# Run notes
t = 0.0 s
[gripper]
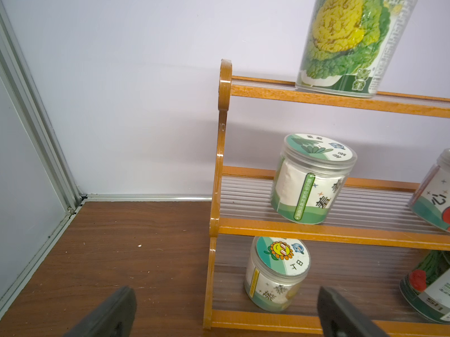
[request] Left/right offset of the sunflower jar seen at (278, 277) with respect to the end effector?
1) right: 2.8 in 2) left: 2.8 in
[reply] 1
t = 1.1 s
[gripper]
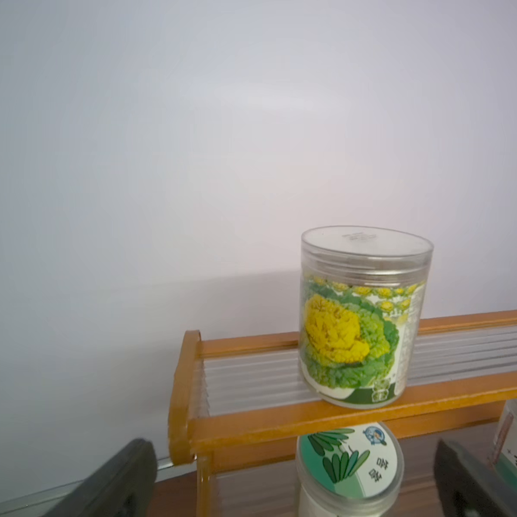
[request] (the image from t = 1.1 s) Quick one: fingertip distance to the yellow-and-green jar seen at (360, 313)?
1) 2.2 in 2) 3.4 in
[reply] 2
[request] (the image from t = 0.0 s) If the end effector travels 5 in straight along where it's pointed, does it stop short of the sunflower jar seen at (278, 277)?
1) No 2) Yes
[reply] 1
